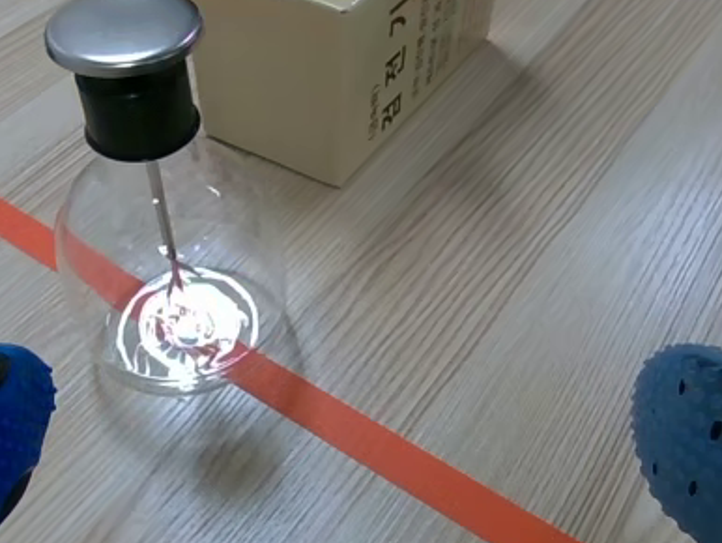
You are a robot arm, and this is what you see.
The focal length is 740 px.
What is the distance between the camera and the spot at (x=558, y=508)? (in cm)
About 28.7 cm.

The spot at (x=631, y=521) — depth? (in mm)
Around 285 mm.

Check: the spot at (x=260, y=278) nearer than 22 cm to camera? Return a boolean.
false

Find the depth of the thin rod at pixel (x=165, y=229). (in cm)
It's 26.6 cm away.

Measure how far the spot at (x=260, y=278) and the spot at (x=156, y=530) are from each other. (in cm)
My estimate is 11.0 cm.

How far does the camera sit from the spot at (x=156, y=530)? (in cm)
About 27.5 cm.

